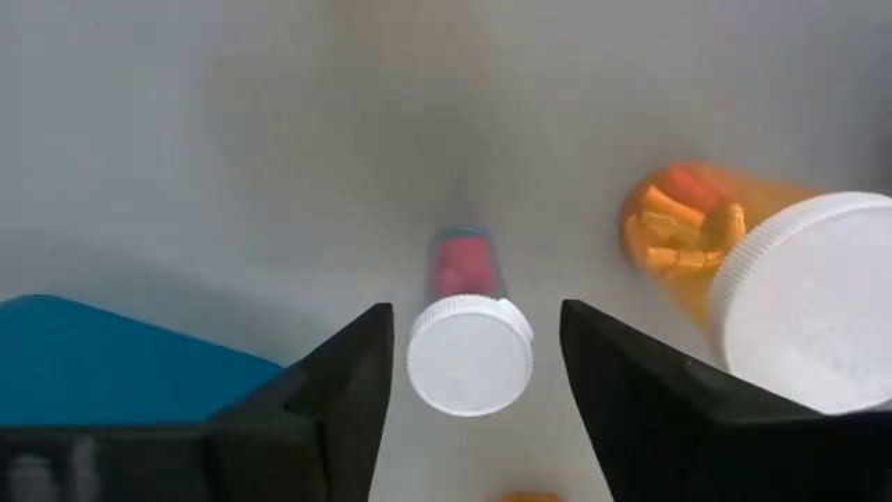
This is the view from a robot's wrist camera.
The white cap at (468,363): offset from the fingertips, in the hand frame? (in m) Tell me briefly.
0.005 meters to the left, 0.002 meters down and 0.012 meters back.

